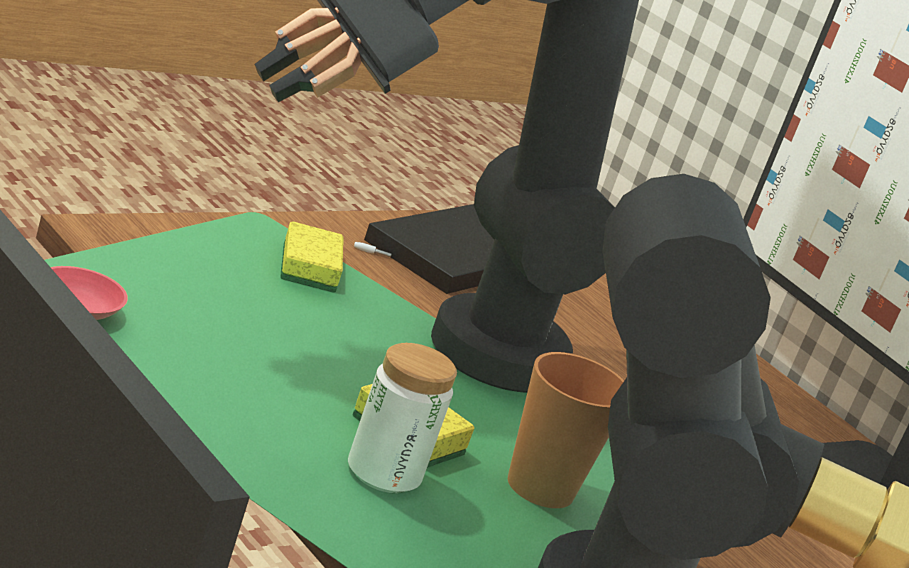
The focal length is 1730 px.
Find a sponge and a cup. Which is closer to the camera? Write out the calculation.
Sponge: at (312, 257), depth ~ 168.7 cm
Cup: at (561, 427), depth ~ 141.0 cm
Comparison: 141.0 < 168.7
Closer: cup
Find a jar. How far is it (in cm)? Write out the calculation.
Position in the image: (403, 417)
Endpoints: (379, 489), (426, 346)
Size in the image = sqrt((426 - 379)**2 + (489 - 346)**2) = 151 px
Physical size ~ 12.0 cm
Depth = focal length * physical size / size in the image = 1730 * 12.0 / 151 = 137.5 cm
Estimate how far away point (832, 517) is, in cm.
131.3
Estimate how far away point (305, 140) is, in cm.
444.7
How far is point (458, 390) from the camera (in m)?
1.591
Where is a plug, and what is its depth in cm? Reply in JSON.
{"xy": [370, 249], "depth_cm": 180.1}
